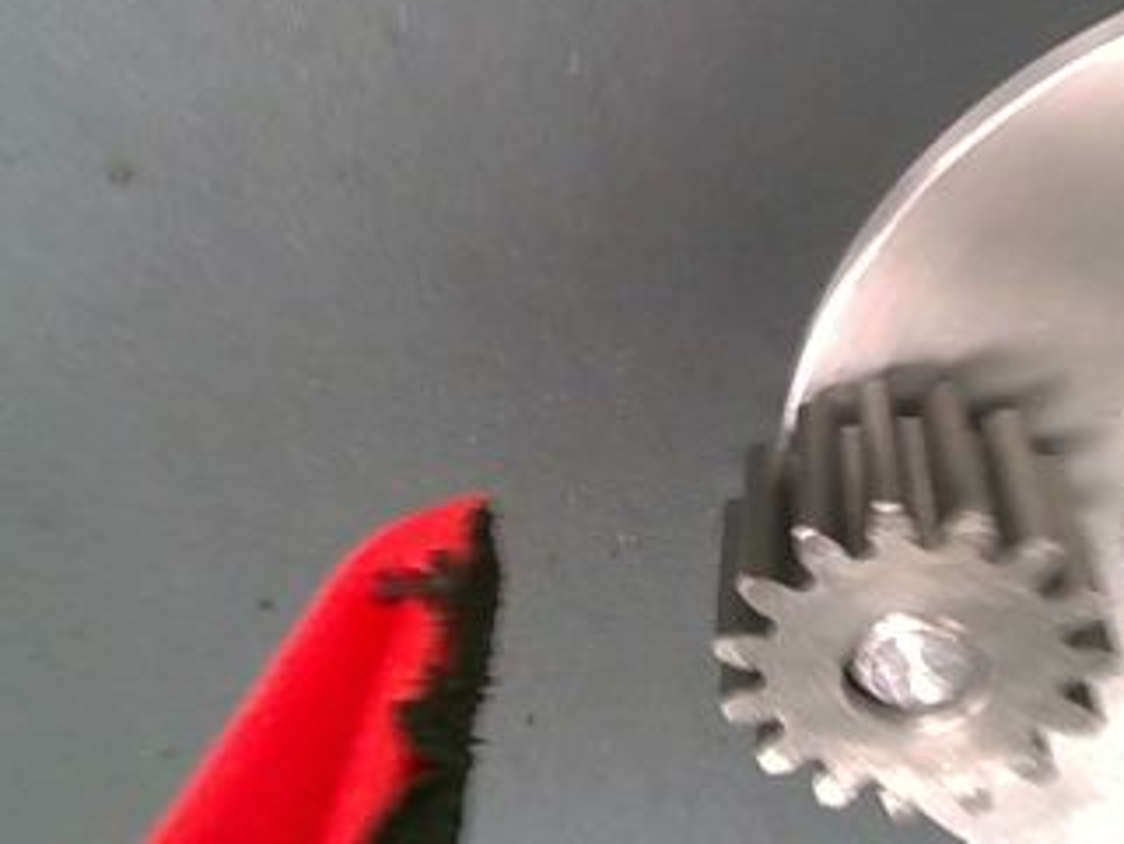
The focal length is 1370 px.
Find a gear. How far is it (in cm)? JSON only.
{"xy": [912, 646], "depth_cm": 14.2}
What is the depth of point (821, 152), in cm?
16.0
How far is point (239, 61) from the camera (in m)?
0.157
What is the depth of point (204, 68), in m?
0.157
